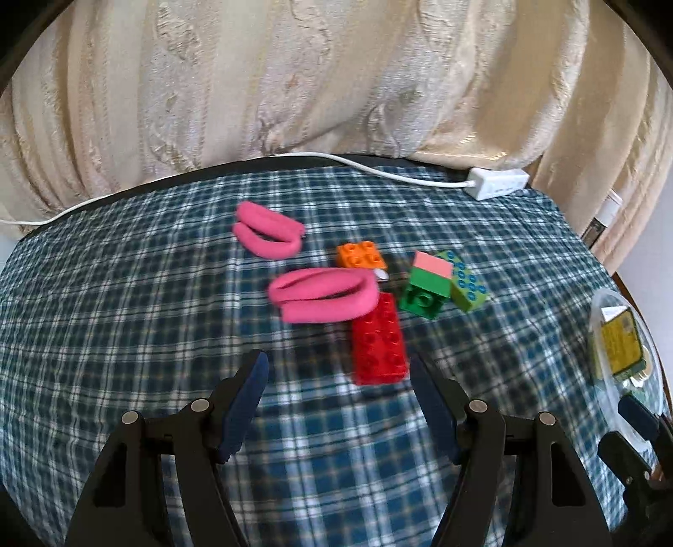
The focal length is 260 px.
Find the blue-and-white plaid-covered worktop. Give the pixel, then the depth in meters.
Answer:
(126, 337), 0.158 meters

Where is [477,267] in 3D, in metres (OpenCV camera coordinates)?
(0.145, -0.018, 0.240)

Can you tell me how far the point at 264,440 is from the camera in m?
0.129

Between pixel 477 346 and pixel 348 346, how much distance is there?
0.343 ft

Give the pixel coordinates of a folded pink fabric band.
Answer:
[326, 295]

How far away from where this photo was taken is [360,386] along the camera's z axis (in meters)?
0.158

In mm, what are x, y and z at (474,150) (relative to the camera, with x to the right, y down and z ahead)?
(217, -213, 327)

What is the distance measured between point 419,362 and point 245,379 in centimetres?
7.1

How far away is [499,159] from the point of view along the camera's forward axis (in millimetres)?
295

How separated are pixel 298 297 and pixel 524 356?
0.195m

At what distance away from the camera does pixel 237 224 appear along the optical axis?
0.752 feet

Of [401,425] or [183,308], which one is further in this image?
[183,308]

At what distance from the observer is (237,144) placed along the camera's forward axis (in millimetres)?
312

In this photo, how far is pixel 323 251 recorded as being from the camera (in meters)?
0.234

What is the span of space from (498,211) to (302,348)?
1.120ft

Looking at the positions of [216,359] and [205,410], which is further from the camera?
[216,359]

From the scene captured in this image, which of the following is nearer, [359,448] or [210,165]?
[359,448]

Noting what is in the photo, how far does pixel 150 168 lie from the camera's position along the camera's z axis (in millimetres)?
296

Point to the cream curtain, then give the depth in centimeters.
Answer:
(295,76), 25.0 centimeters

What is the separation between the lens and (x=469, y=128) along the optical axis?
0.335 meters
